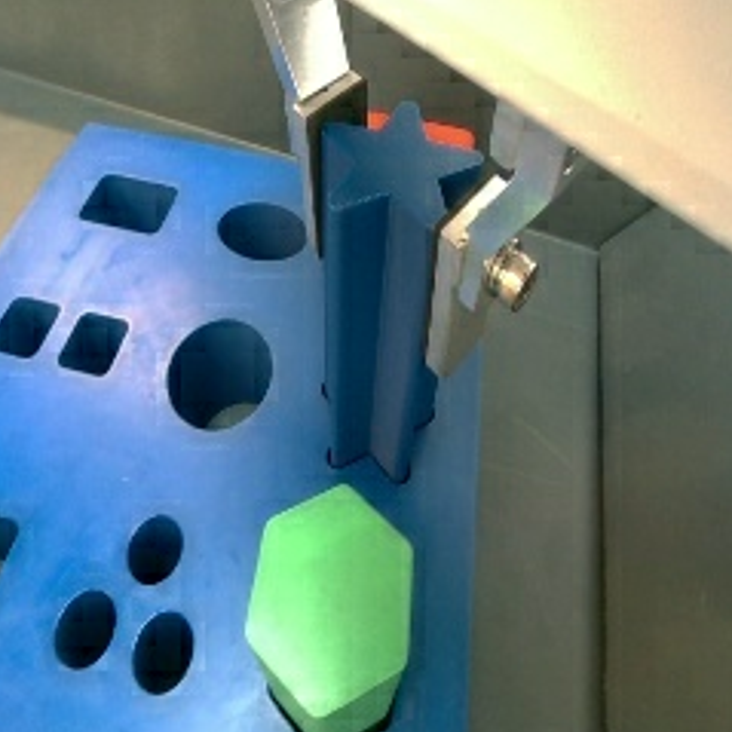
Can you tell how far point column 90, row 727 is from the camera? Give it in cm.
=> 14.1cm
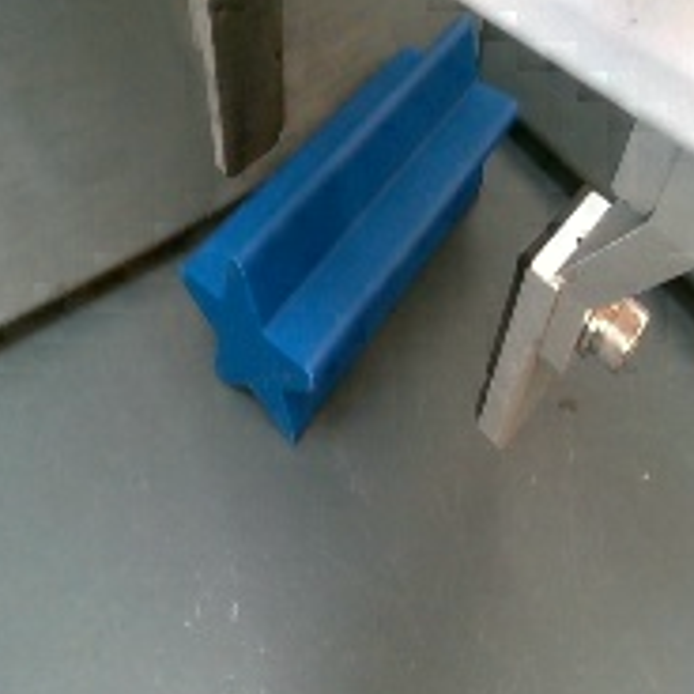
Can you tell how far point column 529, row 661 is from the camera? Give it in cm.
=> 12.7cm
